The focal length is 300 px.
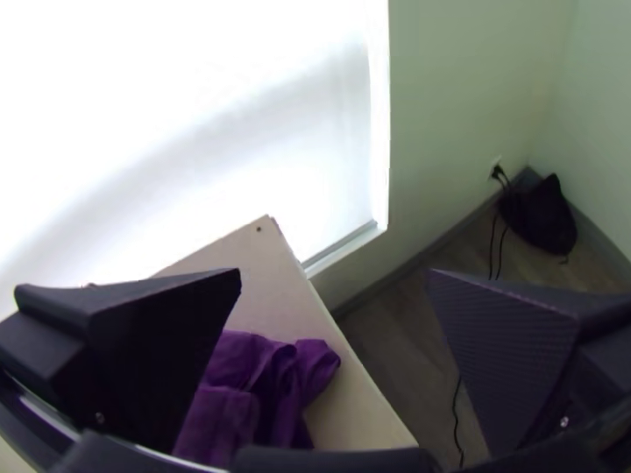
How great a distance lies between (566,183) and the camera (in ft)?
3.380

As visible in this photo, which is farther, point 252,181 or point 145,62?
point 252,181

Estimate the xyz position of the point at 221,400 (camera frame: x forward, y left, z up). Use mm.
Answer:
(232, 85, -149)

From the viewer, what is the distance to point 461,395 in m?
0.915

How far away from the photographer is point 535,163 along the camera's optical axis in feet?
3.754

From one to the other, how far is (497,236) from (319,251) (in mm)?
944

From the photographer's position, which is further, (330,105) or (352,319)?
(352,319)

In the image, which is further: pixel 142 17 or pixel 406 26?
pixel 406 26

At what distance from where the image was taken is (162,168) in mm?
398

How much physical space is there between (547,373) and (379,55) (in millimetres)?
492

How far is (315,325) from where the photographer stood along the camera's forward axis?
328 mm

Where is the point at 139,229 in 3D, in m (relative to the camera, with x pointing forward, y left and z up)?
(0.449, 0.298, 0.005)

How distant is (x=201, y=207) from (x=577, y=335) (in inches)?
20.28

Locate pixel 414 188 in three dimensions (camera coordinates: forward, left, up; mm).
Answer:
(766, -265, 125)

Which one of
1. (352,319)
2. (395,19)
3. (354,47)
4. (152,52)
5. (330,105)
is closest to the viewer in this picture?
(152,52)

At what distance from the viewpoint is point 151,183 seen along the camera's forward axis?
1.326ft

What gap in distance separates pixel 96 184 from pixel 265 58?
305mm

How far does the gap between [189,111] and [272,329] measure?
299 mm

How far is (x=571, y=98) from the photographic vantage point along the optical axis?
76.4 centimetres

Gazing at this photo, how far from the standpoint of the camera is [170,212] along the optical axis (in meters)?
0.462

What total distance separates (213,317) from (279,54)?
0.382m

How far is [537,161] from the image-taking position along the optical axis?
1.133 metres

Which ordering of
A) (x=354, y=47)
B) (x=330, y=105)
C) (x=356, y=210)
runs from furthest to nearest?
(x=356, y=210) → (x=330, y=105) → (x=354, y=47)
